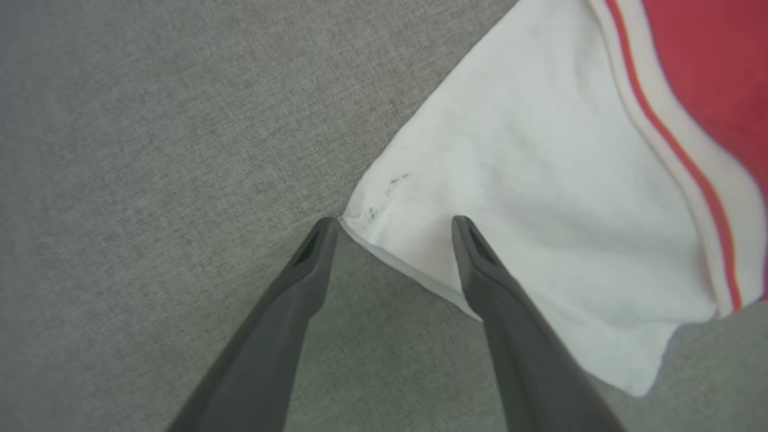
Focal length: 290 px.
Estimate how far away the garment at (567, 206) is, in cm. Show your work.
Physical span ≈ 13.4 cm
Opposite edges: (436, 90), (696, 321)
Apparent span = √((696 - 436)² + (321 - 90)²) = 348 px
Depth = focal length × physical span / apparent span = 290 × 13.4 / 348 = 11.2 cm
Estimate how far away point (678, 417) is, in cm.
11.5
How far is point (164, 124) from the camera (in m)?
0.115
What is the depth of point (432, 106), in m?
0.110
